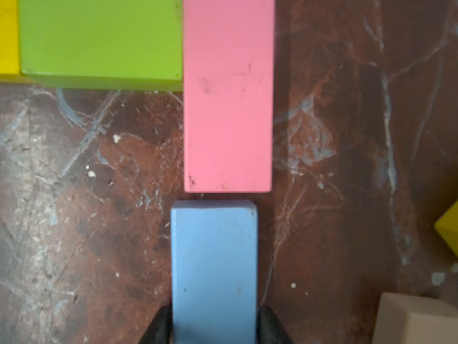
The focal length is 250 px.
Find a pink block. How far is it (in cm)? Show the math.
Position in the image: (229, 13)
Opposite edges: (184, 88), (272, 88)
Size in the image = 272 - 184 = 88 px
Physical size ≈ 2.8 cm
Depth = focal length * physical size / size in the image = 250 * 2.8 / 88 = 8.0 cm
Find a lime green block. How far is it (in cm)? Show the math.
Position in the image: (98, 40)
Opposite edges: (20, 37), (182, 43)
Size in the image = sqrt((182 - 20)^2 + (43 - 37)^2) = 162 px
Physical size ≈ 4.9 cm
Depth = focal length * physical size / size in the image = 250 * 4.9 / 162 = 7.6 cm
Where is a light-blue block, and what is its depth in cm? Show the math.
Position in the image: (215, 226)
Opposite edges: (172, 296), (256, 295)
Size in the image = sqrt((256 - 172)^2 + (296 - 295)^2) = 84 px
Physical size ≈ 2.8 cm
Depth = focal length * physical size / size in the image = 250 * 2.8 / 84 = 8.3 cm
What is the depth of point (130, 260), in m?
0.096
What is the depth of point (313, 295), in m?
0.101
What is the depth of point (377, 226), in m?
0.101
